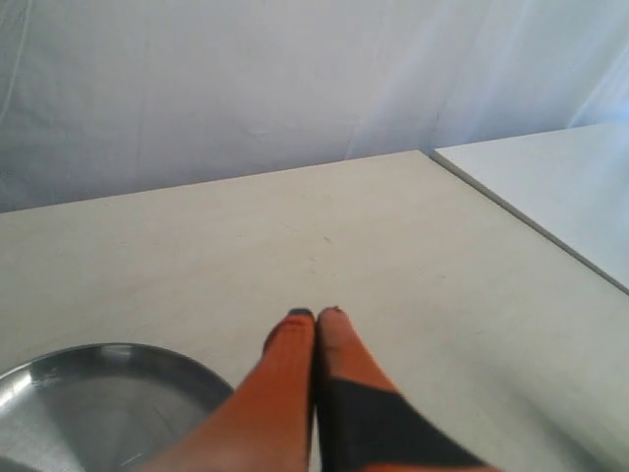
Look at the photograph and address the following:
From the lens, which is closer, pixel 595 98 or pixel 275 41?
pixel 275 41

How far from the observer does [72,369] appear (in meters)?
0.45

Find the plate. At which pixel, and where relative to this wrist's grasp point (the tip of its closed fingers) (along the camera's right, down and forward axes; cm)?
(147, 355), offset (-16.0, 10.4, 35.1)

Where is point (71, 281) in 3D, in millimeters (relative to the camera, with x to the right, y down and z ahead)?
(-269, 75, 545)

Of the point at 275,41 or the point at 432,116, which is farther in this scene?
the point at 432,116

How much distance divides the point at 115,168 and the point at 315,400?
2.578 feet

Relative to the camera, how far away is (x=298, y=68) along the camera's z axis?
920 mm

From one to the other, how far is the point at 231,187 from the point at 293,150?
27.9 centimetres

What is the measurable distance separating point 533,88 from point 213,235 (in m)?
1.25

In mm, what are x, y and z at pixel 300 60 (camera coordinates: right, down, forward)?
(-22, -289, 912)

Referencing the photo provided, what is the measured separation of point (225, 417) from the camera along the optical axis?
7.1 cm

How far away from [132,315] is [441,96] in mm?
992

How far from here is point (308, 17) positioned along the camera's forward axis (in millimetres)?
865

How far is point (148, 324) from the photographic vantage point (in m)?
0.53

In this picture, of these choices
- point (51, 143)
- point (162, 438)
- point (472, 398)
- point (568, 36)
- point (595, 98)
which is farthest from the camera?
point (595, 98)

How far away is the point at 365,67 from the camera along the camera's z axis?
40.41 inches

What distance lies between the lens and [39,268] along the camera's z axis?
54.7 centimetres

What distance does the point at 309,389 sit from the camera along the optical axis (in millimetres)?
89
